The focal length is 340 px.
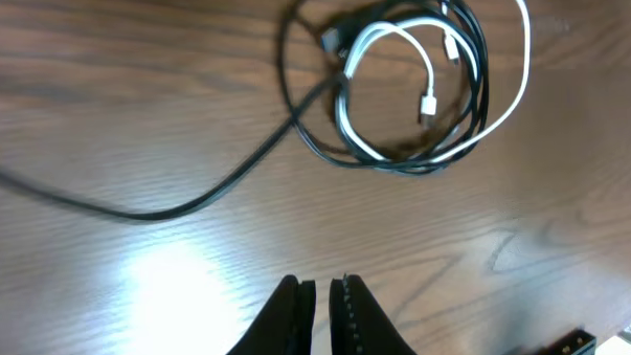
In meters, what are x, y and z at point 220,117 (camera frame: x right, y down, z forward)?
(-0.061, -0.039, 0.221)

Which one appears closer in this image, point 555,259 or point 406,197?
point 406,197

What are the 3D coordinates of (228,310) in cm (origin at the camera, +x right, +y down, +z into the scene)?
(-6.3, 9.7, 25.0)

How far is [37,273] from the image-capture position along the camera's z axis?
0.637 feet

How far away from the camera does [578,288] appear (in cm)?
48.0

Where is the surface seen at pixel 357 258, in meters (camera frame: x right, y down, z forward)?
(0.036, 0.069, 0.293)

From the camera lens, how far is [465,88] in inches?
12.17

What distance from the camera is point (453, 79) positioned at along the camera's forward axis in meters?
0.301

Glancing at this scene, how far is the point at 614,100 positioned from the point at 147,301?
56.8 cm

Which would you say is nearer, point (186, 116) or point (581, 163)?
point (186, 116)

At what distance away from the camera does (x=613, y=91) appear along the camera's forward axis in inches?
16.63

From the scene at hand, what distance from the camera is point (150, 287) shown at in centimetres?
22.3

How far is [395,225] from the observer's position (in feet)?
0.998

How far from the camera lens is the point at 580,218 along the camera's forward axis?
445mm

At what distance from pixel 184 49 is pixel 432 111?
0.657 ft

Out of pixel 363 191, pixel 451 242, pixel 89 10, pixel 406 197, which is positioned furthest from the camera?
pixel 451 242

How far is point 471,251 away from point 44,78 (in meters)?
0.379

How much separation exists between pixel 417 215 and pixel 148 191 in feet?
0.733

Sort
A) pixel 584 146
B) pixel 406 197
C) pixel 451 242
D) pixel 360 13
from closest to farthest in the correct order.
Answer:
pixel 360 13 < pixel 406 197 < pixel 451 242 < pixel 584 146

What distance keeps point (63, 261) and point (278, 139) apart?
148 millimetres

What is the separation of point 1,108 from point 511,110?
39.9 cm

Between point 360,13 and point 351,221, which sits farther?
point 351,221

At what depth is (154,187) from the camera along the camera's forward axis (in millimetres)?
212
